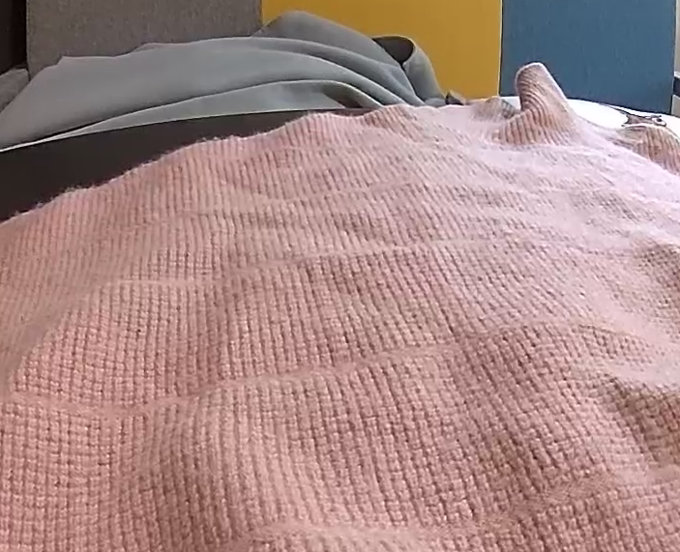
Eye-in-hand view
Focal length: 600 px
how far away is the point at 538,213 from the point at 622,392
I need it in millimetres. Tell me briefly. Straight-line distance, the point at 622,392 to the point at 538,213: 121mm.
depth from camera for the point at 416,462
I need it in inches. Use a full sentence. Relative to the camera, the point at 416,462 sits at a depth of 5.0in.
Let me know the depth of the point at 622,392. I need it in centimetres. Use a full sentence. In camera coordinates, the point at 622,392 has a depth of 14.1cm.
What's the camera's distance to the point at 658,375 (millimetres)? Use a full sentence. Looking through the camera, the point at 658,375 is about 146mm away.
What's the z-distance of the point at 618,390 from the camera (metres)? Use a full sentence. The point at 618,390 has a depth from the camera of 0.142m.
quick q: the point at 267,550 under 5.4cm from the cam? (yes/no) no
